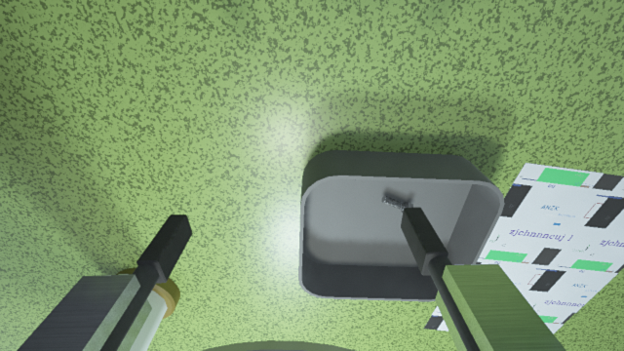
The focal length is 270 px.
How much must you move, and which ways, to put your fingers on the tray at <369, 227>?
3.0 inches to the right / 4.9 inches down / 5.5 inches forward.

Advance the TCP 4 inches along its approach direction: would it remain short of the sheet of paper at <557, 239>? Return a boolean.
True

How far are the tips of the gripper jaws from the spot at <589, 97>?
11.5 inches.

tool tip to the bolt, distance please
7.2 inches.

